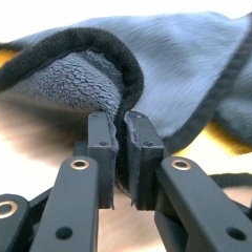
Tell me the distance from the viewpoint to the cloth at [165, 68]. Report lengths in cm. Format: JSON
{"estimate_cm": 14.6}
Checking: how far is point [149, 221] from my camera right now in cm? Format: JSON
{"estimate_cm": 12.9}
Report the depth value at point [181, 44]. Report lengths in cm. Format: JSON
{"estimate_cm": 15.5}
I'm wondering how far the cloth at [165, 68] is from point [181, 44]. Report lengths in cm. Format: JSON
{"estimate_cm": 2.3}
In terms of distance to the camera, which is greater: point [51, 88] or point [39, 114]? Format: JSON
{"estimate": "point [39, 114]"}
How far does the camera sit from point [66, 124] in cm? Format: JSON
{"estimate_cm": 14.4}
